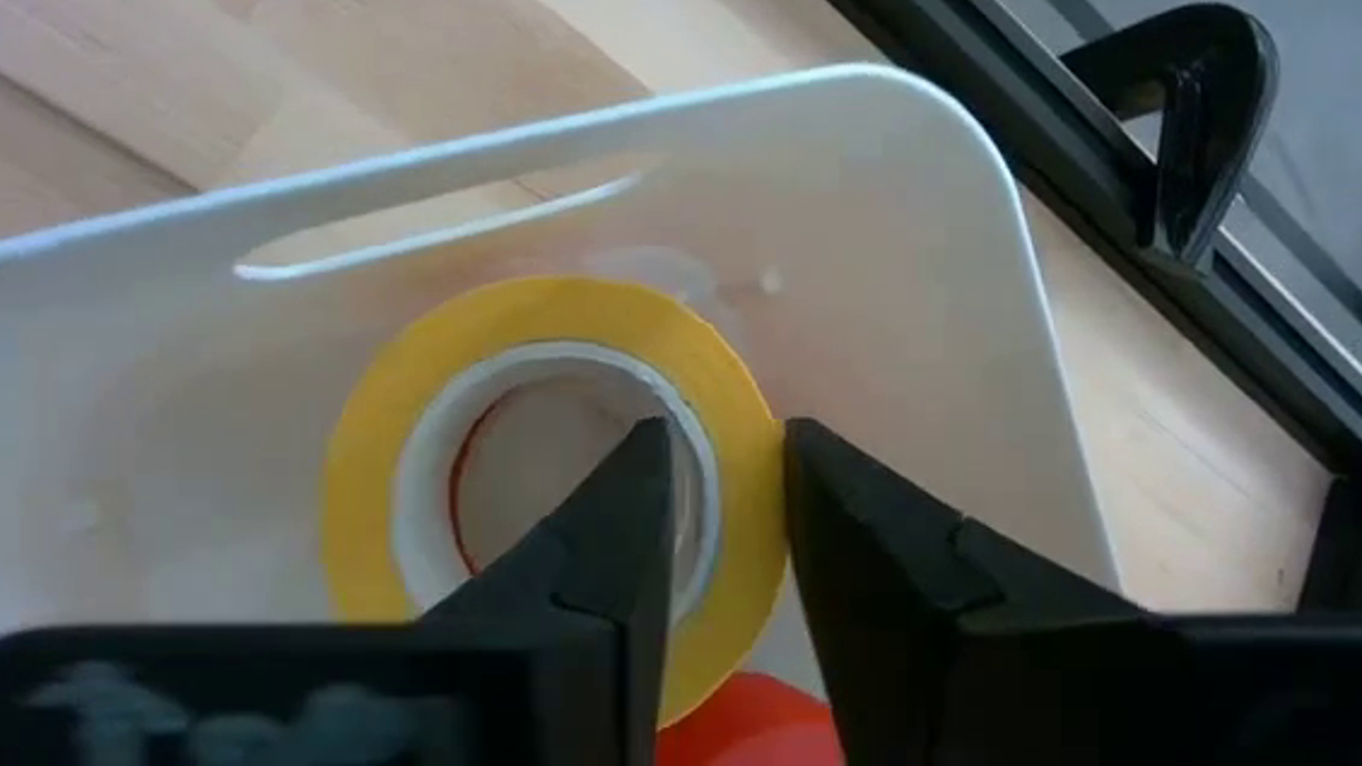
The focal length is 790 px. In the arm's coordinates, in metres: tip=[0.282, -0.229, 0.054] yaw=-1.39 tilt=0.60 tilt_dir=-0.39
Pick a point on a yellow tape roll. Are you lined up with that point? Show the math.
Yellow tape roll: at (531, 331)
Going straight down, the gripper lands at: (749, 463)
Error right in the image ≈ -0.028 m
Error up in the image ≈ 0.017 m
Image right, in the arm's axes = (cos(yaw), sin(yaw)) = (cos(-1.39), sin(-1.39)) = (0.180, -0.984)
Image up, in the arm's axes = (-sin(yaw), cos(yaw)) = (0.984, 0.180)
Move = error right * image right + error up * image up = -0.028 * (0.180, -0.984) + 0.017 * (0.984, 0.180) = (0.012, 0.031) m
New position = tip + move = (0.282, -0.229) + (0.012, 0.031) = (0.294, -0.198) m
Distance to move = sqrt(0.012^2 + 0.031^2) = 0.033 m
Lined up (within 0.02 m)? 0.033 >= 0.02, so no
